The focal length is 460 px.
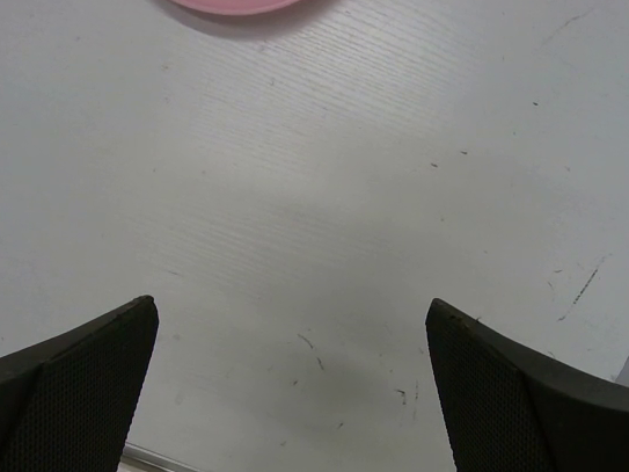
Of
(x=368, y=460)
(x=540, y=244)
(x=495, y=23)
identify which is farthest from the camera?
(x=368, y=460)

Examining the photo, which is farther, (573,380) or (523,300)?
(523,300)

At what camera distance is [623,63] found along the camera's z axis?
306 millimetres

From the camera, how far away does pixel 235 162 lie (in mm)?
331

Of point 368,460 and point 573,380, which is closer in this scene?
point 573,380

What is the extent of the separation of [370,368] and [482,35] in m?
0.25

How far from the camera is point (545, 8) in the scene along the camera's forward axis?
30.4 cm

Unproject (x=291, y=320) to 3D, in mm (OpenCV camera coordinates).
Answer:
(-18, 65, 348)

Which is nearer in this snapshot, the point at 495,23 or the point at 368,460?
the point at 495,23

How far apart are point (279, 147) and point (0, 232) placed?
0.23 metres

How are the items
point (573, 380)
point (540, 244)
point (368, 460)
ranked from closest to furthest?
1. point (573, 380)
2. point (540, 244)
3. point (368, 460)

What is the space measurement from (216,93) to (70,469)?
276mm

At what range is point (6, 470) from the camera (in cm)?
7.4

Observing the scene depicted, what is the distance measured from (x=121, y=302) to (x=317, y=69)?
0.758 ft

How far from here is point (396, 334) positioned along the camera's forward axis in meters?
0.34

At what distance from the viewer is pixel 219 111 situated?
326mm

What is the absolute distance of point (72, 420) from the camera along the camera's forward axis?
95 mm

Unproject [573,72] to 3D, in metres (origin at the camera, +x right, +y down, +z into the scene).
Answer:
(0.174, -0.110, 0.309)

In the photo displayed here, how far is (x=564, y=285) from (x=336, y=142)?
19.8cm

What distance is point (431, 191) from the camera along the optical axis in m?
0.33

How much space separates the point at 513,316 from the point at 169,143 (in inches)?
11.21

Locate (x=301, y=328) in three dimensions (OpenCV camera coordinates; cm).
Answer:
(-1.0, 7.2, 34.8)

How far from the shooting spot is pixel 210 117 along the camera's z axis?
32.7 cm
